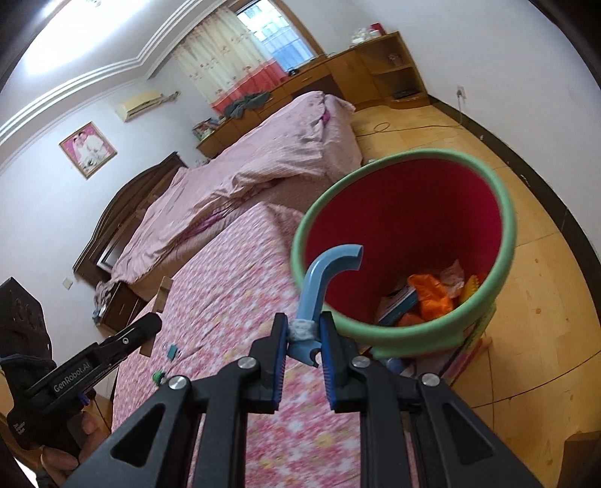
Prompt: What's the z-distance of the curved blue plastic hook from the camera? If something is missing from the image, reply 'can't see it'.
Response: I'd say 0.12 meters.

Prompt: Which is nearest the camera out of the spot at (272, 144) and the spot at (306, 110)?
Response: The spot at (272, 144), by the look of it.

